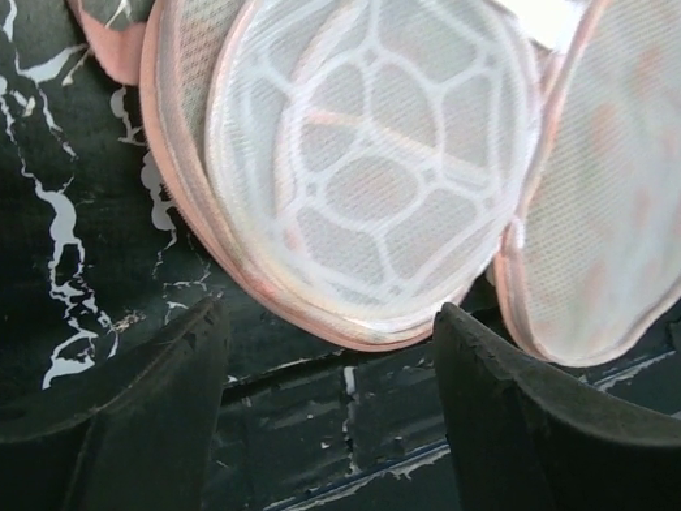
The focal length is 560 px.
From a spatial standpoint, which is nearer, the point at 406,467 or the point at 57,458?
the point at 57,458

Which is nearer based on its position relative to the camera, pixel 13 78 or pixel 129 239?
pixel 13 78

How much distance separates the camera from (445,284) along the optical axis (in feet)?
0.792

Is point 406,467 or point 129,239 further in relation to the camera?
point 406,467

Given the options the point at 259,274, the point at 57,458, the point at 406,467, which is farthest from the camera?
the point at 406,467

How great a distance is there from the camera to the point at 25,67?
174mm

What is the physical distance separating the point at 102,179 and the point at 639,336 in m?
0.322

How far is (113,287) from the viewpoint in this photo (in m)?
0.204

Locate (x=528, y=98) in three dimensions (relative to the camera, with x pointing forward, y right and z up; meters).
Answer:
(0.243, 0.081, 0.068)

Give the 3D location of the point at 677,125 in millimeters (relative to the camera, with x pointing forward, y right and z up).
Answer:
(320, 194, 74)

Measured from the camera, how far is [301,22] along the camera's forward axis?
19.6 centimetres

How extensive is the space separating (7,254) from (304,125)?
11.2 centimetres

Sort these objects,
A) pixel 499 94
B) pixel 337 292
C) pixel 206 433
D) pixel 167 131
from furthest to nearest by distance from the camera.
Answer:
pixel 499 94 > pixel 337 292 > pixel 167 131 > pixel 206 433

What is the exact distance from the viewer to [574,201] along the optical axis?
11.27 inches

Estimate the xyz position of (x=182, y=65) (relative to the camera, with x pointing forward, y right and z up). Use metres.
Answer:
(0.165, -0.047, 0.056)

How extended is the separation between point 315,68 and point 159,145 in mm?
69

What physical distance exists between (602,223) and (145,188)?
0.228 meters

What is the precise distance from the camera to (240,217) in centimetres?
18.6

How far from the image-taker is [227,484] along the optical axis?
25.2 centimetres

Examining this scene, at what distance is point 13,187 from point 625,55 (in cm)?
28.6

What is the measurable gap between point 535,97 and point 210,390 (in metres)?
0.188

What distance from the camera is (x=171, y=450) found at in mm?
102

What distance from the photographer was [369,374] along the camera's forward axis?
0.899 ft
